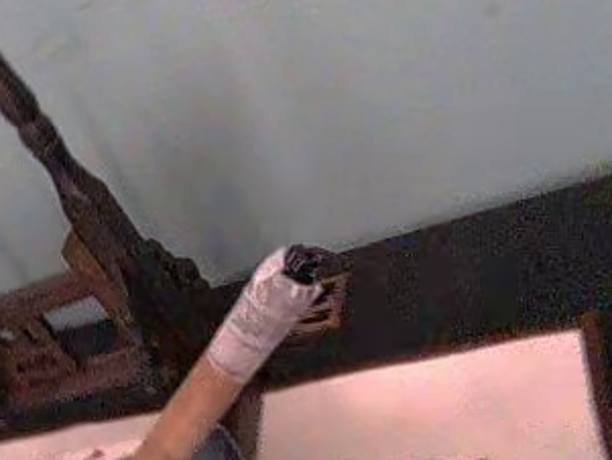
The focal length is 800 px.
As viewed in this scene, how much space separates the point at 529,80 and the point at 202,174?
0.522 ft

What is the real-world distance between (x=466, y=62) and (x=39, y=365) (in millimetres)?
226

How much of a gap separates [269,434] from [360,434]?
4.3cm

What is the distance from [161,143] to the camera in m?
0.400

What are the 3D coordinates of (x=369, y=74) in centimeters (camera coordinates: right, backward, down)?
(2.7, -36.8, -6.9)

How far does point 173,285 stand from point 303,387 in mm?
82

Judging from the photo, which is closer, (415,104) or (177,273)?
(177,273)

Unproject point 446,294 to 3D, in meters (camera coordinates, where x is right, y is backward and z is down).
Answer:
(0.061, -0.365, 0.029)

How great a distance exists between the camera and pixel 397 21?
13.81 inches

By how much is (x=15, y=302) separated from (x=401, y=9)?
0.201m

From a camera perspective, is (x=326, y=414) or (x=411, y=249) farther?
(x=411, y=249)

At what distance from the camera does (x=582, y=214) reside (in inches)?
14.57

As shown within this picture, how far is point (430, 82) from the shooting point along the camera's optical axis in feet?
1.206

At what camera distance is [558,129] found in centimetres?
37.7

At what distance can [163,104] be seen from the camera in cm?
38.5

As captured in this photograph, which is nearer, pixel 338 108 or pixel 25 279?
pixel 338 108

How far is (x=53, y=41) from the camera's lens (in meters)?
0.369

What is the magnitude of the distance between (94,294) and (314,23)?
15.2cm

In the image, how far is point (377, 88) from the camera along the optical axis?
372 millimetres

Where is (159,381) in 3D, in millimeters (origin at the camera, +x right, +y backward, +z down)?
(-55, -294, 57)

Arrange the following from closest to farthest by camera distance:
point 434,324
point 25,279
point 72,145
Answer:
point 434,324 → point 72,145 → point 25,279

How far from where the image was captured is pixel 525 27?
1.146 feet

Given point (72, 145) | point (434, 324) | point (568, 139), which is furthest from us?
point (72, 145)
